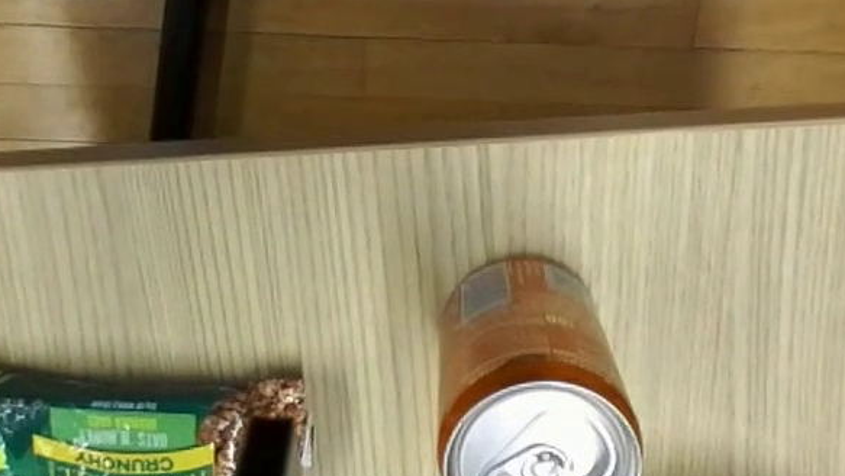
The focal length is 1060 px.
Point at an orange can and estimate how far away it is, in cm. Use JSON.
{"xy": [539, 427], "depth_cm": 28.9}
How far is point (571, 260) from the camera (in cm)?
37.5
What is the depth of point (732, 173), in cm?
36.1
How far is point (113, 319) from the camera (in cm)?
39.1
